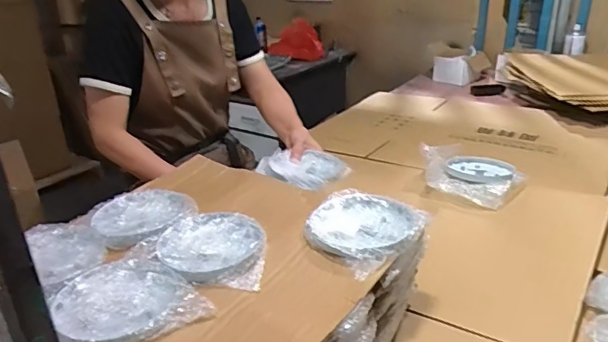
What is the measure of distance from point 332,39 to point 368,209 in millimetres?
1620

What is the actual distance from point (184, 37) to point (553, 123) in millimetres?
963

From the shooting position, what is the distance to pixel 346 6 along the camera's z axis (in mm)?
2106

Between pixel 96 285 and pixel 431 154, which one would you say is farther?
pixel 431 154

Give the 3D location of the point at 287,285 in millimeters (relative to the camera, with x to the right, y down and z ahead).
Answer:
(-20, 134, 571)

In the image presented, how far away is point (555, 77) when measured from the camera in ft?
4.847

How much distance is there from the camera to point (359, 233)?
646mm

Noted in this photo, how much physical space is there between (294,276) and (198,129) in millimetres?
589

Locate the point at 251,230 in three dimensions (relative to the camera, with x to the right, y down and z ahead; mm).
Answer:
(-70, 79, 649)

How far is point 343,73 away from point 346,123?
770mm

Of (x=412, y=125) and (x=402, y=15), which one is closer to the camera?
(x=412, y=125)

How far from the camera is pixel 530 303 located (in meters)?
0.684

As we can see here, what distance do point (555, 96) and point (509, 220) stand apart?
594 mm

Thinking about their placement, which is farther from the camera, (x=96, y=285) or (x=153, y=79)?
(x=153, y=79)

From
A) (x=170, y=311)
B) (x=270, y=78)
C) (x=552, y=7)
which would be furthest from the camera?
(x=552, y=7)

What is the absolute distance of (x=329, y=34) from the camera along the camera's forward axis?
2.182 m

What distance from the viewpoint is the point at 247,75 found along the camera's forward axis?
113.0cm

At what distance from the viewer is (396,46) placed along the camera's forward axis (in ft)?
6.951

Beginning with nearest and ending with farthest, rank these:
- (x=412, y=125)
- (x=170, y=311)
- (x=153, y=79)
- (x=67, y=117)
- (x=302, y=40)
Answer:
(x=170, y=311), (x=153, y=79), (x=412, y=125), (x=302, y=40), (x=67, y=117)

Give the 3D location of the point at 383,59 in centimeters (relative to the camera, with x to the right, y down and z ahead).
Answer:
(34.7, -49.0, 217.7)

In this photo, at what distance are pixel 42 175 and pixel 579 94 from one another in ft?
7.436

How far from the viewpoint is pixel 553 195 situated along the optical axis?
0.944 m

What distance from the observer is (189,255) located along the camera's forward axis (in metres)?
0.613
